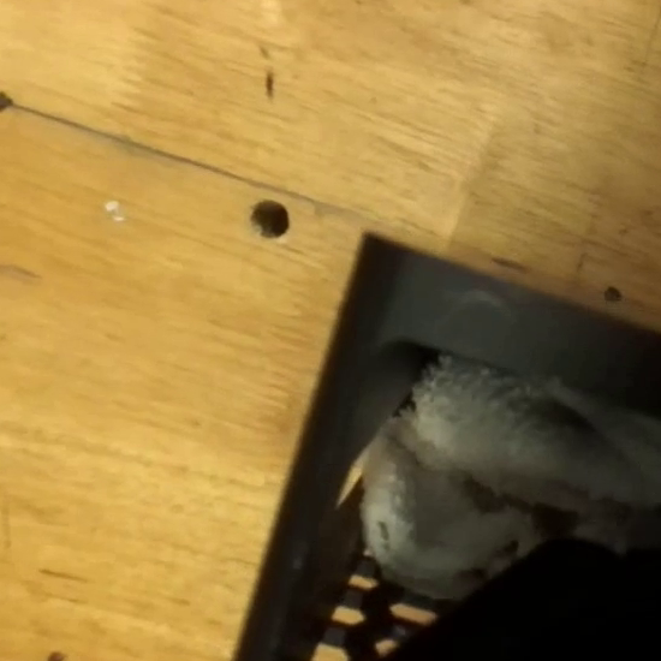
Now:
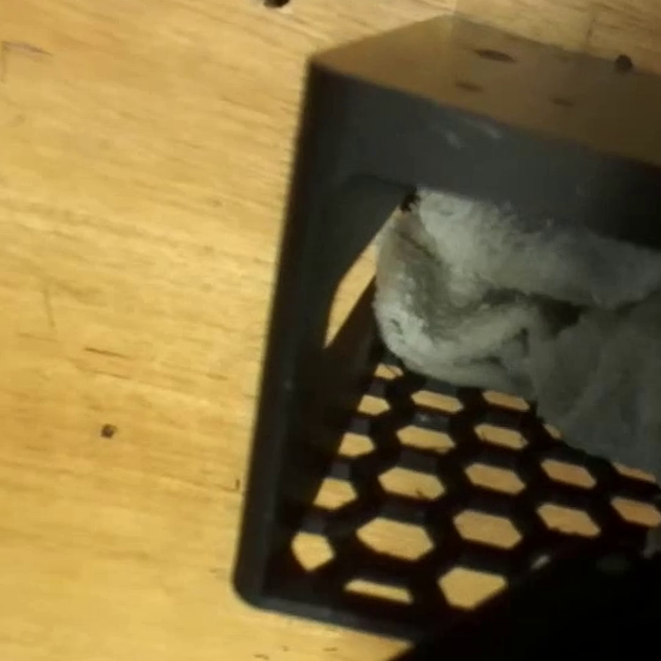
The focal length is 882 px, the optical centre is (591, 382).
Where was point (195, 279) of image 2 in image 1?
[166, 499]
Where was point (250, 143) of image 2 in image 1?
[236, 365]
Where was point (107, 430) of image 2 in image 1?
[54, 659]
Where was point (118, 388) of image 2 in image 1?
[71, 613]
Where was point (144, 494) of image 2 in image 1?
out of view
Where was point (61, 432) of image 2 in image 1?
[4, 660]
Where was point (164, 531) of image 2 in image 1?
out of view
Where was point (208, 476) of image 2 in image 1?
out of view
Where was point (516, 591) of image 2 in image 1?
on the gripper
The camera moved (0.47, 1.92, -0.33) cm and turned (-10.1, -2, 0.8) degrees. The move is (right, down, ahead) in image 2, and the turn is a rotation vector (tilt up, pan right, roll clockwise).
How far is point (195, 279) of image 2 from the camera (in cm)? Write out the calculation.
In image 1: (166, 499)
Lens distortion: small
Without the rotation = (166, 499) rotated by (10.1, 2, -0.8) degrees = (207, 348)
Shift in y = 348 − 279 = 69 px
Pixels from centre = 348 − 382 = -34 px
Depth = (focal length × move down − pixels from centre × move ahead) ÷ shift = (882 × 1.92 − (-34) × (-0.33)) ÷ 69 = (1693.44 − 11.22) ÷ 69 = 1682.22 ÷ 69 = 24.4 cm
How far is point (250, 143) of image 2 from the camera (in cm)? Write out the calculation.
In image 1: (236, 365)
Lens distortion: small
Without the rotation = (236, 365) rotated by (10.1, 2, -0.8) degrees = (264, 213)
Shift in y = 213 − 143 = 70 px
Pixels from centre = 213 − 382 = -169 px
Depth = (focal length × move down − pixels from centre × move ahead) ÷ shift = (882 × 1.92 − (-169) × (-0.33)) ÷ 70 = (1693.44 − 55.77) ÷ 70 = 1637.67 ÷ 70 = 23.4 cm
